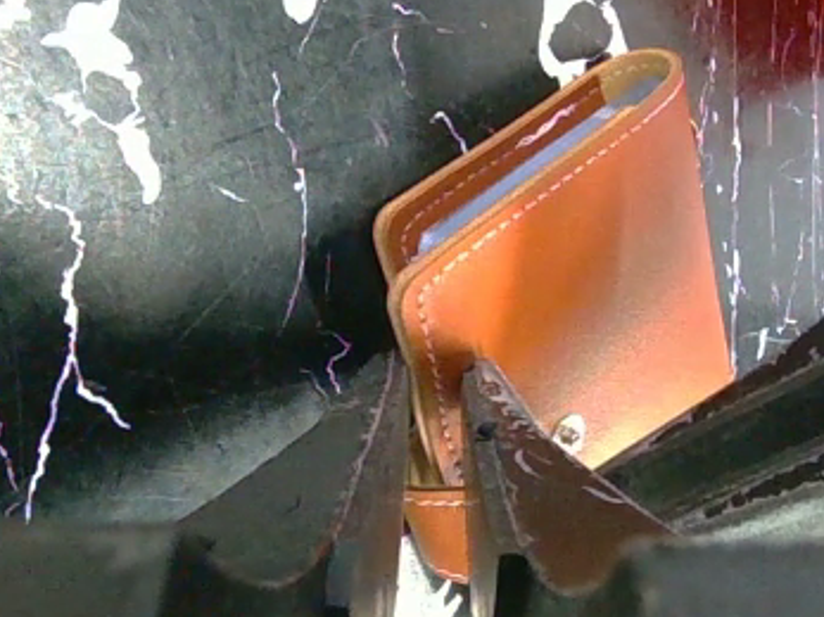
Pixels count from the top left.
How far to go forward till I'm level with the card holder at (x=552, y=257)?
Approximately 1.7 cm.

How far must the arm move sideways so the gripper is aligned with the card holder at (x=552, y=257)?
Right by 2.0 cm.

